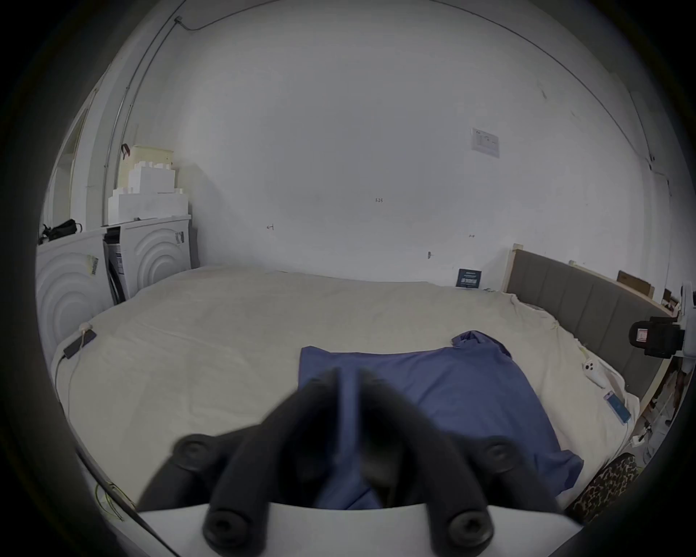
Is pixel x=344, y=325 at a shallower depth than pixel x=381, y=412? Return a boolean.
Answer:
False
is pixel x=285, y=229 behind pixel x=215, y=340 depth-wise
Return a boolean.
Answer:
True
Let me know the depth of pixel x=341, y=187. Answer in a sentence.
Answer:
The image puts pixel x=341, y=187 at a depth of 109.4 cm.
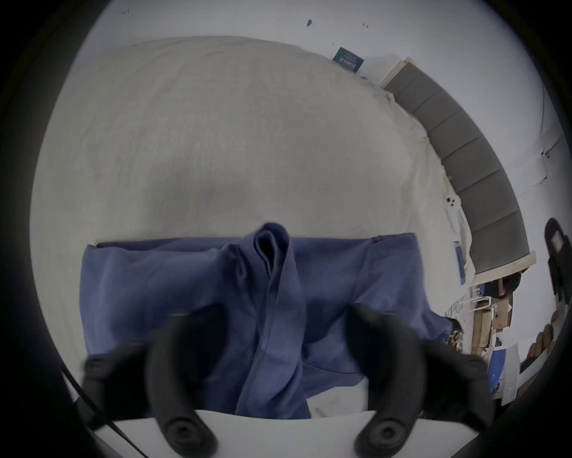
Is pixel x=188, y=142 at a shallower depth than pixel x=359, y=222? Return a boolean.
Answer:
True
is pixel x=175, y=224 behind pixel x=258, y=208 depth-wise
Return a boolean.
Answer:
False
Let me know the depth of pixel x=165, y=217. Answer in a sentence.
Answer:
The image puts pixel x=165, y=217 at a depth of 12.8 cm.
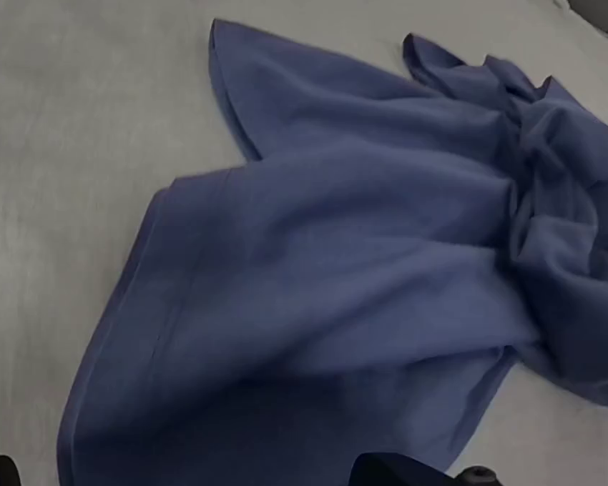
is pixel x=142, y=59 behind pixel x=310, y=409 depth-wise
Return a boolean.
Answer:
True
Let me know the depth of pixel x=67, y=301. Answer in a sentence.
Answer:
The image puts pixel x=67, y=301 at a depth of 11.7 cm.
